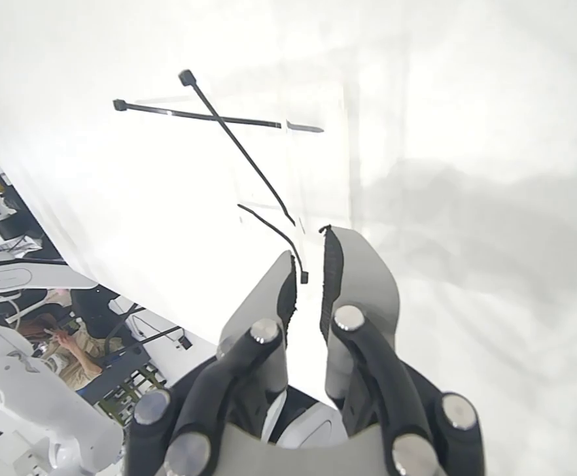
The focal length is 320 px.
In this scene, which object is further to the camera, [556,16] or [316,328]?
[316,328]

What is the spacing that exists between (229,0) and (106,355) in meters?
2.728

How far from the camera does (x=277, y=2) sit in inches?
5.11

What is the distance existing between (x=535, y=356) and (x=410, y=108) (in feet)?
0.411

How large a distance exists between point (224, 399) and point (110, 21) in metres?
0.238

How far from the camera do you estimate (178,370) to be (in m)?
3.536

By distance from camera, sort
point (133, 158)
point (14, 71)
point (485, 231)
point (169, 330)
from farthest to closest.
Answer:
1. point (169, 330)
2. point (14, 71)
3. point (133, 158)
4. point (485, 231)

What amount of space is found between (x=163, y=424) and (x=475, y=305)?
0.137 meters

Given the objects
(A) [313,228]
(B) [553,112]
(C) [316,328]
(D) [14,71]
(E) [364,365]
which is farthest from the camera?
(D) [14,71]

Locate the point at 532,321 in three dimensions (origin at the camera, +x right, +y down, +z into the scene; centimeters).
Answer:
(10.9, 3.7, 12.0)

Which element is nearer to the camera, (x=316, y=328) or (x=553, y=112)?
(x=553, y=112)

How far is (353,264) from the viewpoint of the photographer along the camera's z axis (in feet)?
0.324

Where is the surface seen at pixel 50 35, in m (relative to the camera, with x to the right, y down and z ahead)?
(-0.184, -0.157, 0.256)

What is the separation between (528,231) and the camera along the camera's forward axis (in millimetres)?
107

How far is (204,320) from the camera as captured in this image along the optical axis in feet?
1.170

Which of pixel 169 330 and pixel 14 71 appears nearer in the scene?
pixel 14 71

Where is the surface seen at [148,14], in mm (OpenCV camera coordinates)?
(-77, -124, 179)

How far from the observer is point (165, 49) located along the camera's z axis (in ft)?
0.603

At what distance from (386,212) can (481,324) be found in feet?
0.239

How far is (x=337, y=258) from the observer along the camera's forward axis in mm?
104

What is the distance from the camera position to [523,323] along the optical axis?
12.2 cm

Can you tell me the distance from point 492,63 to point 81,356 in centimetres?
271.0

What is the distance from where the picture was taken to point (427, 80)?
0.108 metres
